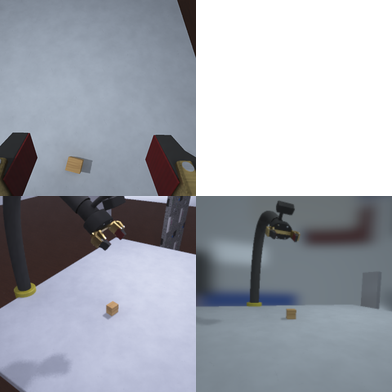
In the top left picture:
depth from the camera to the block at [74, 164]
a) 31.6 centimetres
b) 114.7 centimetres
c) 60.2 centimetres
a
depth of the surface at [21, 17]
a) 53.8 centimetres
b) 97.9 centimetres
a
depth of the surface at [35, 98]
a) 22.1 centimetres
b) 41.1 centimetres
b
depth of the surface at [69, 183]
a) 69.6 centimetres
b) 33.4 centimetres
b
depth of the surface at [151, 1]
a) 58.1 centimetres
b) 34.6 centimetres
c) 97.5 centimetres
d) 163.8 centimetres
a
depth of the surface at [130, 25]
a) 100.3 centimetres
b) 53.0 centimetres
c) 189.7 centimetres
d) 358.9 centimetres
b
